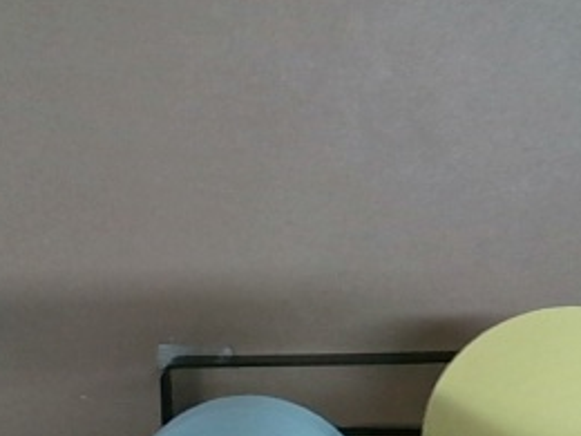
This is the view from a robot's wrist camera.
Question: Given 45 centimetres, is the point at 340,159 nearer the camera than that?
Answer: Yes

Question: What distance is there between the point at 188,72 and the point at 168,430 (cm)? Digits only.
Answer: 16.3

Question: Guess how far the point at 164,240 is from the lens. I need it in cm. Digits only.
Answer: 31.3

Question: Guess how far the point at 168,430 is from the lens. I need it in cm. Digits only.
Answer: 17.9

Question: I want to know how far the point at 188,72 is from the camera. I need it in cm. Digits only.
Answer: 31.1

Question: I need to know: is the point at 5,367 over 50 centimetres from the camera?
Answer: No

